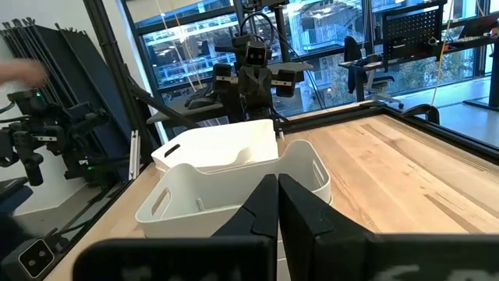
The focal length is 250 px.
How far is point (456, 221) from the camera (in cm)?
31.8
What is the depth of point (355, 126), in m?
0.696
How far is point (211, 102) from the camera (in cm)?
117.7
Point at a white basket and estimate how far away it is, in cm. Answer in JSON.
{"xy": [252, 135], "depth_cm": 48.5}
